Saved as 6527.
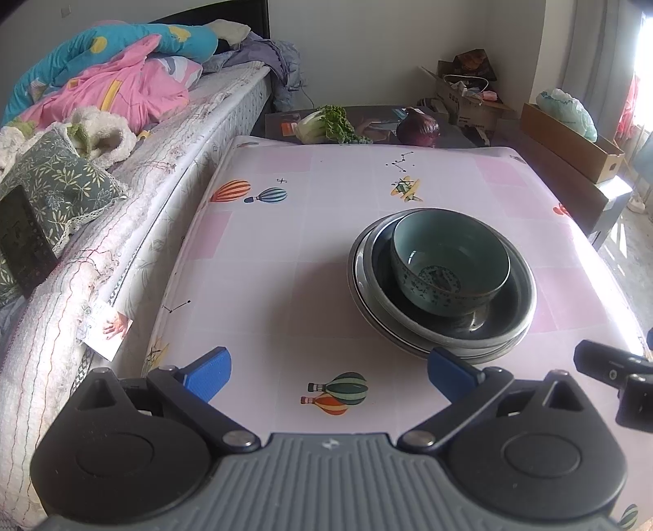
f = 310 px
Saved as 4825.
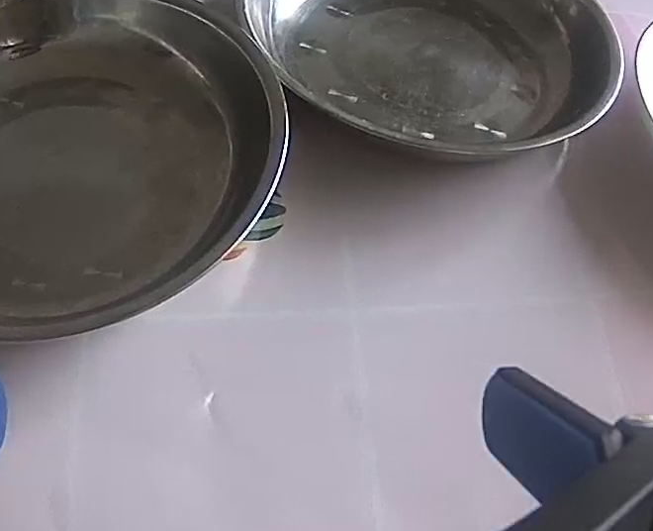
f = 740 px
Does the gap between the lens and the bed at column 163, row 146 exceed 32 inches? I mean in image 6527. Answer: no
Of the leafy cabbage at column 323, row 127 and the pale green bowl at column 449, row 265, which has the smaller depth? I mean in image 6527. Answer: pale green bowl
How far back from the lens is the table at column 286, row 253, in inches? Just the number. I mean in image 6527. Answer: 14.2
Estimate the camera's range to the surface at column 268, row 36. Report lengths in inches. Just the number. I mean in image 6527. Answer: 52.3
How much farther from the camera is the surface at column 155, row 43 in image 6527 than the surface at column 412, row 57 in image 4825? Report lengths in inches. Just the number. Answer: 6.9
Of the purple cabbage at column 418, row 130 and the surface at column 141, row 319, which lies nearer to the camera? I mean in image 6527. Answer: surface at column 141, row 319
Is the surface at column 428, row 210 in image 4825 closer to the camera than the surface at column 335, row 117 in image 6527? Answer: yes
